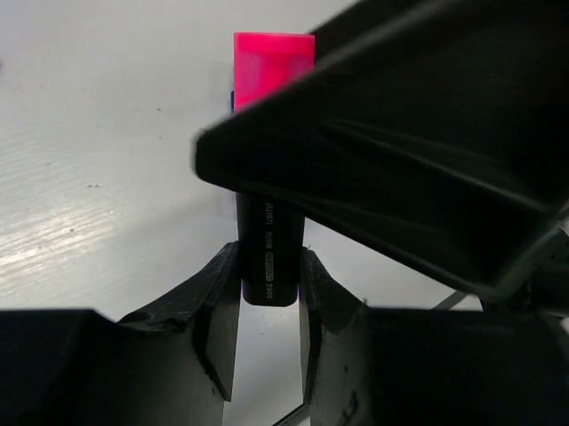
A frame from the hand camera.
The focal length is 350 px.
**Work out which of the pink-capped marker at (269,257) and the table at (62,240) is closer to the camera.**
the pink-capped marker

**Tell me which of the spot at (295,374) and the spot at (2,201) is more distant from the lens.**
the spot at (295,374)

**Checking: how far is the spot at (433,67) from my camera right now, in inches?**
3 inches

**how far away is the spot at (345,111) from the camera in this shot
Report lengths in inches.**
3 inches

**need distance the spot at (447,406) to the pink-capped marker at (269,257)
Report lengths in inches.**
4 inches

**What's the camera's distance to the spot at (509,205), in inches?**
3 inches

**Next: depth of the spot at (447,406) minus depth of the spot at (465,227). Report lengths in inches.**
-2 inches

